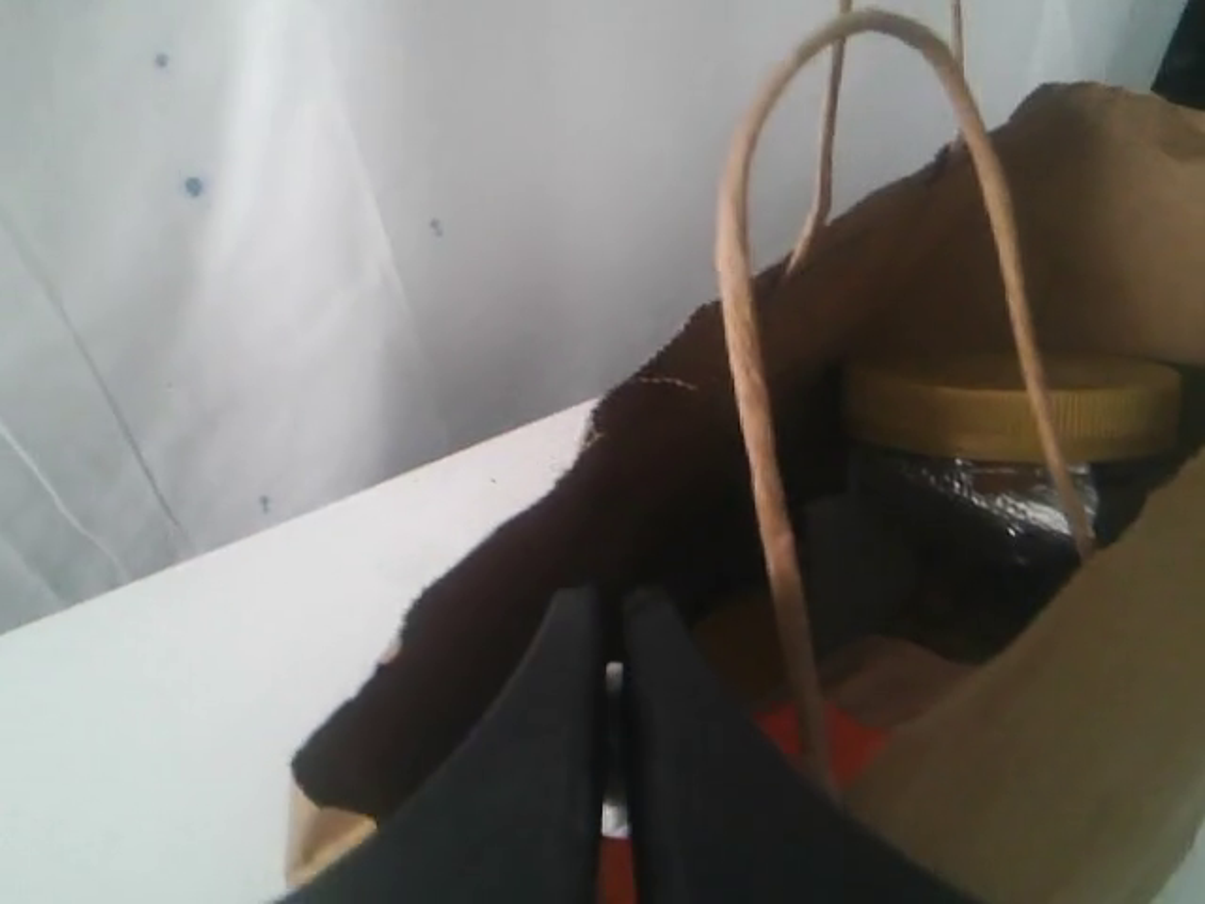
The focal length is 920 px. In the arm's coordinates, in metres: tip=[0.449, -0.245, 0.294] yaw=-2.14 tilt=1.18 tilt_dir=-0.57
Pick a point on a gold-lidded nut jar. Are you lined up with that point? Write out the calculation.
Gold-lidded nut jar: at (1006, 405)
Going straight down, the gripper lands: below the image
Gap right in the image ≈ 0.105 m
Gap up in the image ≈ 0.115 m
Image right, in the arm's axes = (cos(yaw), sin(yaw)) = (cos(-2.14), sin(-2.14)) = (-0.539, -0.842)
Image up, in the arm's axes = (-sin(yaw), cos(yaw)) = (0.842, -0.539)
Move = gap right · image right + gap up · image up = 0.105 · (-0.539, -0.842) + 0.115 · (0.842, -0.539) = (0.040, -0.150) m
New position = tip + move = (0.449, -0.245) + (0.040, -0.150) = (0.489, -0.395) m
Length of the move = √(0.040² + (-0.150)²) = 0.155 m
Lined up (within 0.02 m)? 0.155 ≥ 0.02, so no
